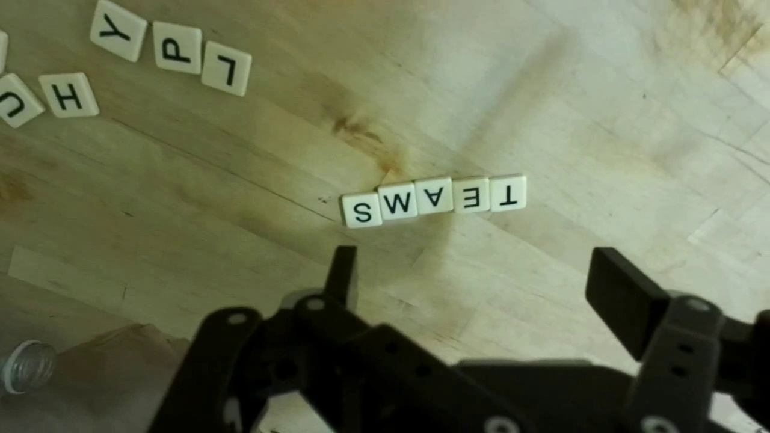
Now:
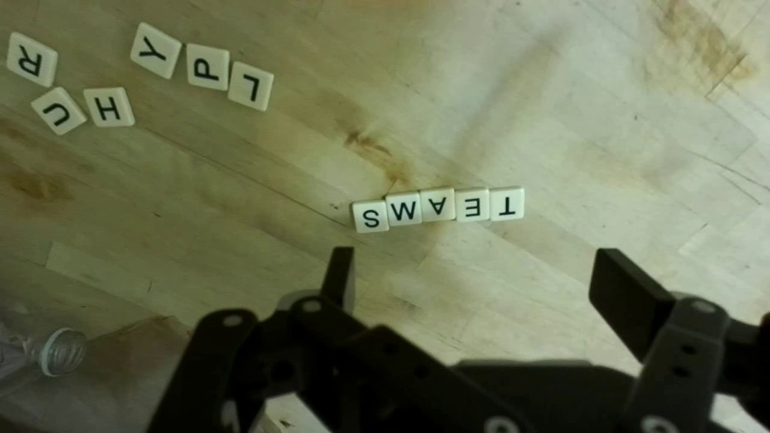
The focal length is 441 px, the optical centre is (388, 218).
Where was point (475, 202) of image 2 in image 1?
[474, 192]
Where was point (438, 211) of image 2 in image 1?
[434, 203]
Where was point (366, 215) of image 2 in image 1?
[357, 209]
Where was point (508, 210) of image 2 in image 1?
[509, 200]
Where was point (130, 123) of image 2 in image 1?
[93, 113]
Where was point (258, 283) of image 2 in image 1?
[242, 286]
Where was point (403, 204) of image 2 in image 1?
[397, 196]
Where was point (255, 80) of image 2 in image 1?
[231, 62]
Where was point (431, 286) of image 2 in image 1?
[428, 283]
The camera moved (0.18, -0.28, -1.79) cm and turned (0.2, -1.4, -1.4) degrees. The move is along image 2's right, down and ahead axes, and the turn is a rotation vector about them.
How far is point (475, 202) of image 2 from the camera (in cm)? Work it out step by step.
Match in image 1: (474, 192)
Lens distortion: small
Corrected for the turn = (474, 192) rotated by (-0.2, 1.4, 1.4) degrees = (486, 196)
Parallax in x = 486 - 475 = 11 px
Pixels from centre = 486 - 388 = 98 px
Depth = (focal length * move right - pixels from centre * move ahead) / parallax = (441 * 0.18 - 98 * (-1.79)) / 11 = (79.38 - (-175.42)) / 11 = 254.8 / 11 = 23.2 cm
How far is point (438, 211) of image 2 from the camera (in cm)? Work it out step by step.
Match in image 1: (434, 203)
Lens distortion: small
Corrected for the turn = (434, 203) rotated by (-0.2, 1.4, 1.4) degrees = (445, 206)
Parallax in x = 445 - 438 = 7 px, too small to triangulate
Estimated depth ~ 24.4 cm
